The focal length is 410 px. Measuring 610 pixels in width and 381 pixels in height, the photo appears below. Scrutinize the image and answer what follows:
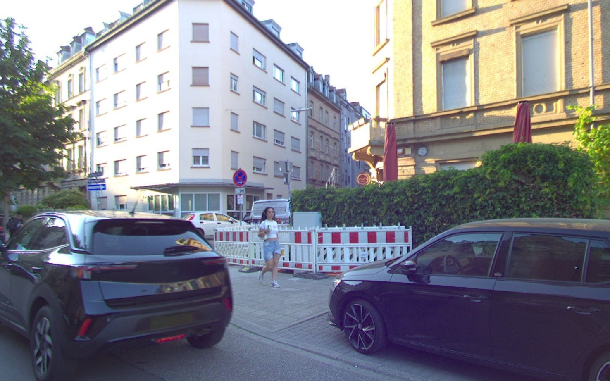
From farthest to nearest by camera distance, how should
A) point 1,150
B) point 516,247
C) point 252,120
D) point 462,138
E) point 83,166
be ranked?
point 83,166 → point 252,120 → point 1,150 → point 462,138 → point 516,247

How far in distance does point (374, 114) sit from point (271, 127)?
59.9ft

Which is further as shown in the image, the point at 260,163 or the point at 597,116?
the point at 260,163

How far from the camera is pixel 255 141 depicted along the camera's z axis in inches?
1320

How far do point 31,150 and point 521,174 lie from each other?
2115cm

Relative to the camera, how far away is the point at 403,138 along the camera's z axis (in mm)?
16720

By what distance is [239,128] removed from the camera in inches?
1230

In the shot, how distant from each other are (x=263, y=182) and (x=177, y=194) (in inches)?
311

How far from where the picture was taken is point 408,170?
16676 millimetres

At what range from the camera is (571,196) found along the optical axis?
690 cm

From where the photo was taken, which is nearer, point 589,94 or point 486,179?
point 486,179

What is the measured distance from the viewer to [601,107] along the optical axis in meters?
12.4

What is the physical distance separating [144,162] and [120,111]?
591cm

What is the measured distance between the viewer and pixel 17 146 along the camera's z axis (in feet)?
65.2

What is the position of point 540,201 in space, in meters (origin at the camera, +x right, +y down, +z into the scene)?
(4.22, 0.19, 7.20)

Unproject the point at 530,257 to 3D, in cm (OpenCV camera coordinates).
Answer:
(189, 55, 337)

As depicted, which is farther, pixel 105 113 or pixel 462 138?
pixel 105 113

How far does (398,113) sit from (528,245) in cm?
1423

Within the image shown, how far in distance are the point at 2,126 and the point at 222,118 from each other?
1314 cm

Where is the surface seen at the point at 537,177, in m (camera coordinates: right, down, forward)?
(4.16, -0.22, 7.22)

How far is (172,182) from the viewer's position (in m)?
29.3

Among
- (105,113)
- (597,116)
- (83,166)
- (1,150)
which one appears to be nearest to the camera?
(597,116)

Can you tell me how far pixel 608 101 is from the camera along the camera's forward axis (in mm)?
12244
